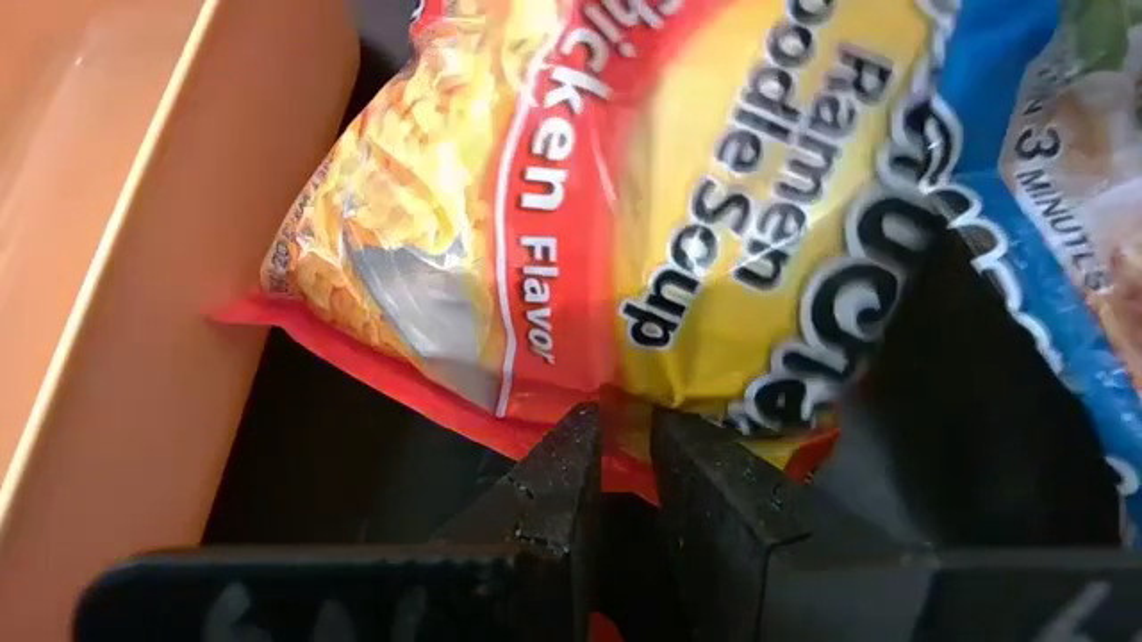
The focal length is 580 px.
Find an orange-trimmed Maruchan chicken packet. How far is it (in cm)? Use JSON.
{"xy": [600, 214], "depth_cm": 8.1}
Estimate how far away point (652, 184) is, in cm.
7.9
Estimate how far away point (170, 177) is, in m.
0.103
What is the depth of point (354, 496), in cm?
12.3
